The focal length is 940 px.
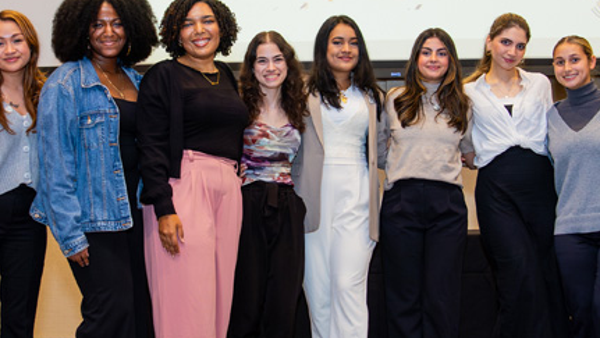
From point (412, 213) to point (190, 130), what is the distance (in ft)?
3.10

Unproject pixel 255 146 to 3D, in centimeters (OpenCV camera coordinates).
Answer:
(-17, -8, 348)

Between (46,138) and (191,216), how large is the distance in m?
0.55

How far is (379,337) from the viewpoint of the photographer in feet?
13.1

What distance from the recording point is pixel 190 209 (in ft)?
10.5

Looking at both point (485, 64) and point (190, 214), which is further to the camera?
point (485, 64)

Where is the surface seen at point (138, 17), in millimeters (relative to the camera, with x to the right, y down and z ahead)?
(-573, -538, 3295)

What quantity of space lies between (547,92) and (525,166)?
1.08ft

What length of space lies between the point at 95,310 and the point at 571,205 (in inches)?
70.5

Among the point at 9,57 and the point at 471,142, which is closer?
the point at 9,57

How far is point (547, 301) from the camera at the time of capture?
12.2 ft

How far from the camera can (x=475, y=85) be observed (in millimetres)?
3785

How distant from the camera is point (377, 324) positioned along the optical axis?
4005 mm

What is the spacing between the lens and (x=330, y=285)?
143 inches

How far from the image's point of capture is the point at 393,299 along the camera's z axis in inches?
144

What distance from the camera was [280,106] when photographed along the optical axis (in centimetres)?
355

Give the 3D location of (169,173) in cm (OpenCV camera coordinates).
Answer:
(-45, 1, 320)

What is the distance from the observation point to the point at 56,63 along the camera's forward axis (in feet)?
17.7

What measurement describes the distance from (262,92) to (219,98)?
11.8 inches

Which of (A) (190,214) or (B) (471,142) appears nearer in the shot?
(A) (190,214)

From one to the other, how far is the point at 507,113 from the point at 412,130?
37 centimetres
